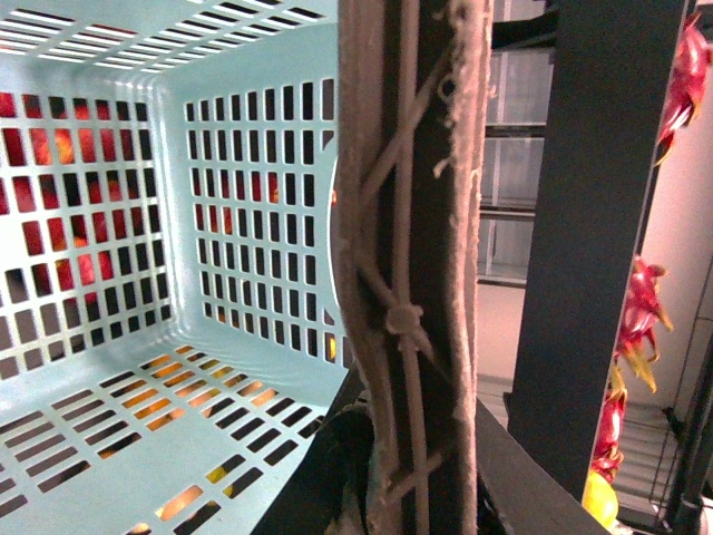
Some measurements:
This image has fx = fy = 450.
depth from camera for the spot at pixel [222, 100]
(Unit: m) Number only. 0.33
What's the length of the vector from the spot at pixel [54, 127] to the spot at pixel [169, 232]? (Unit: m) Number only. 0.11
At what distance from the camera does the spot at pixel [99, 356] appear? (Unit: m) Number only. 0.33
